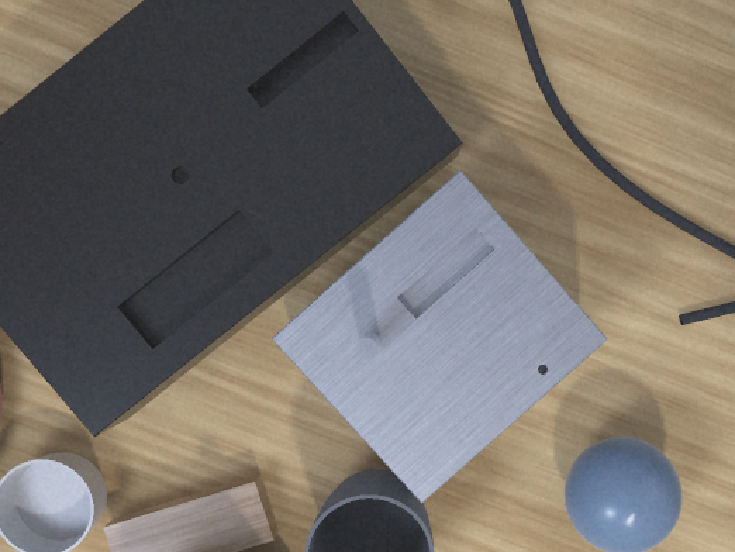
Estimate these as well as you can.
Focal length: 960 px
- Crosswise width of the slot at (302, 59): 1 centimetre
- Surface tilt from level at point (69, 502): 0 degrees
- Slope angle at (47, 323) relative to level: 0 degrees
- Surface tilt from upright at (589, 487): 40 degrees
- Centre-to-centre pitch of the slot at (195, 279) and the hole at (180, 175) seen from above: 5 centimetres
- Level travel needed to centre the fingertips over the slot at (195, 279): 11 centimetres
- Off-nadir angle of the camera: 3 degrees
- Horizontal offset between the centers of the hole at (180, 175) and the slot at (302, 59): 7 centimetres
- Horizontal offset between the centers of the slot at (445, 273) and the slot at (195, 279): 11 centimetres
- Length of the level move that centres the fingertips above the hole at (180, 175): 13 centimetres
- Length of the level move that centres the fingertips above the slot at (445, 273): 4 centimetres
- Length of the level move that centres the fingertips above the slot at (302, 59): 14 centimetres
